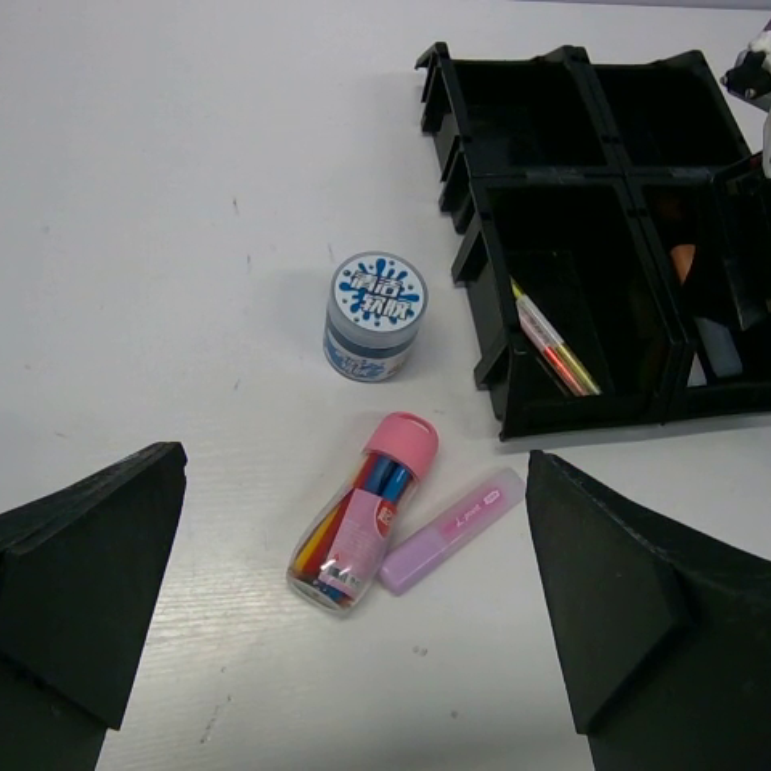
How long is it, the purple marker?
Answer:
117 millimetres
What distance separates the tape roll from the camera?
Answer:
397 millimetres
